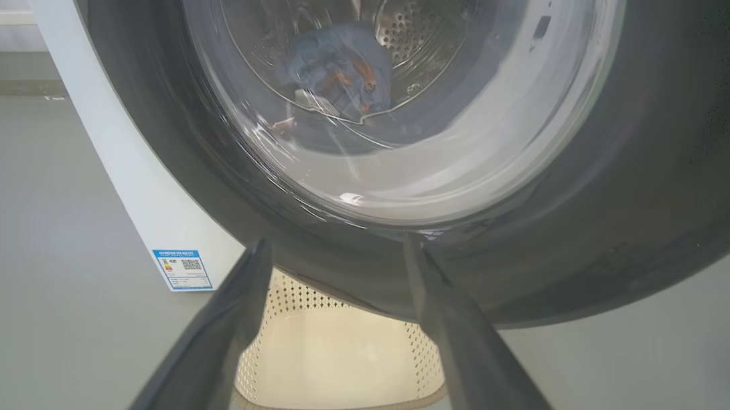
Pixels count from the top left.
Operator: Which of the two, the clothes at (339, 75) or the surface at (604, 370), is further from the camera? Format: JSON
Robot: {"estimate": "surface at (604, 370)"}
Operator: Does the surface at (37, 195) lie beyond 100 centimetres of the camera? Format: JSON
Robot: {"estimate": false}
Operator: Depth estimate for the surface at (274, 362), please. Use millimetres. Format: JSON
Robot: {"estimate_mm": 475}
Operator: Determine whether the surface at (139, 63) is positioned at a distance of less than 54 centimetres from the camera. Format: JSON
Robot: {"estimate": true}
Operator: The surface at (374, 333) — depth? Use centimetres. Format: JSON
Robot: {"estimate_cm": 53}
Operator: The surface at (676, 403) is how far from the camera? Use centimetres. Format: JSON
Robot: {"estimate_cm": 49}
